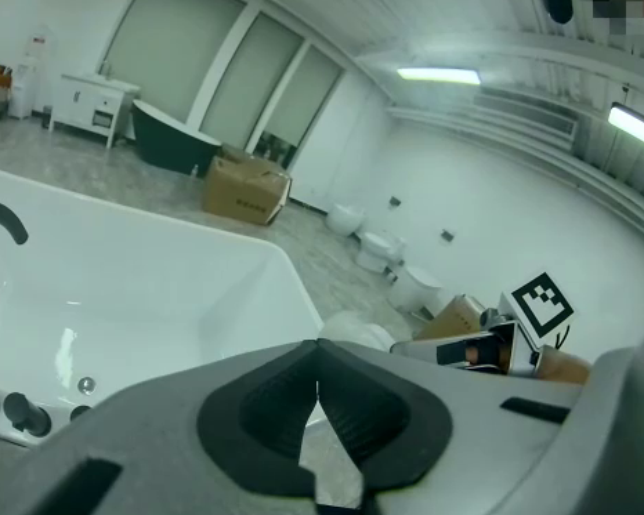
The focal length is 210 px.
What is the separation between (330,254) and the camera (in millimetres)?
2789

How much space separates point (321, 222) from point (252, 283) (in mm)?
2932

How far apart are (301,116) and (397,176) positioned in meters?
2.024

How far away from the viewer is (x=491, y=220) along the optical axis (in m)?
2.330

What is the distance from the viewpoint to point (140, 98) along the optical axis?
187.8 centimetres

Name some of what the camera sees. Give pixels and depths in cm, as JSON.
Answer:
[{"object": "tub", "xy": [138, 286], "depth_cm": 67.4}, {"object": "cardboard box", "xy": [245, 187], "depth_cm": 194.3}]

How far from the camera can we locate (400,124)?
3624 millimetres

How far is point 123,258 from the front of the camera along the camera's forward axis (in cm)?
60.3

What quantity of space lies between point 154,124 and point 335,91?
288.4 cm

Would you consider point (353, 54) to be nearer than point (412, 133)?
Yes

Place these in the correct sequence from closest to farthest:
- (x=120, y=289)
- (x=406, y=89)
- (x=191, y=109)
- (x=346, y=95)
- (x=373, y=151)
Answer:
(x=120, y=289)
(x=191, y=109)
(x=406, y=89)
(x=346, y=95)
(x=373, y=151)

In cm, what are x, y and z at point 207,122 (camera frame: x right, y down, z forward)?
(-176.9, -209.3, 259.5)

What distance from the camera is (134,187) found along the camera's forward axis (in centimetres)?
151.8

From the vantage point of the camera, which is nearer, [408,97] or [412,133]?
[408,97]

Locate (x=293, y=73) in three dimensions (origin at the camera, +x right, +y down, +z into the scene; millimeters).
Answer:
(-432, -2982, 2651)

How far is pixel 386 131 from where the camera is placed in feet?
12.303

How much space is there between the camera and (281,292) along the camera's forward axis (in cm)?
84.4

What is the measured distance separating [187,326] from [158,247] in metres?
0.391
